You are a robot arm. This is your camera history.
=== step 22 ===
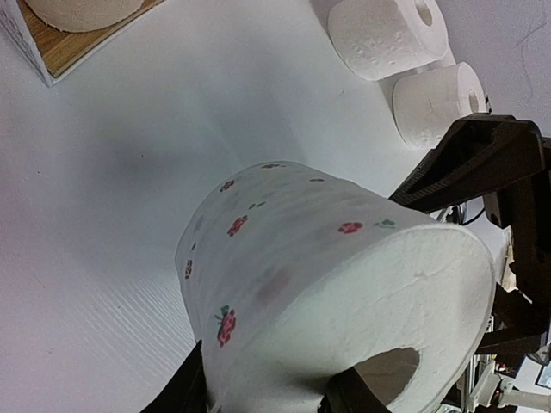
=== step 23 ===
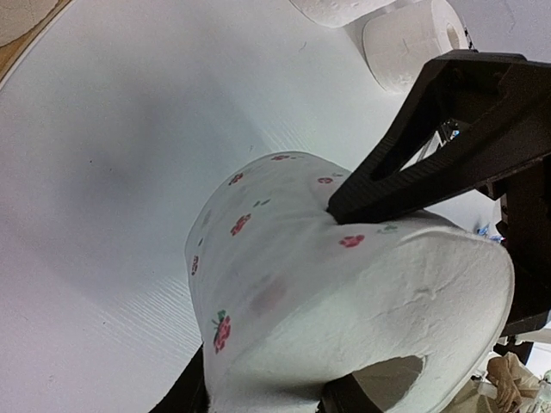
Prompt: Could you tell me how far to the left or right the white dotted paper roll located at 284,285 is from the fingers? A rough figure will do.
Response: right 4mm

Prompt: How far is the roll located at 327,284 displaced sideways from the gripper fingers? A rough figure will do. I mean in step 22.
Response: right 12mm

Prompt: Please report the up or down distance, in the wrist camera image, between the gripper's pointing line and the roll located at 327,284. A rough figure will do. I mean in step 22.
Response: up 49mm

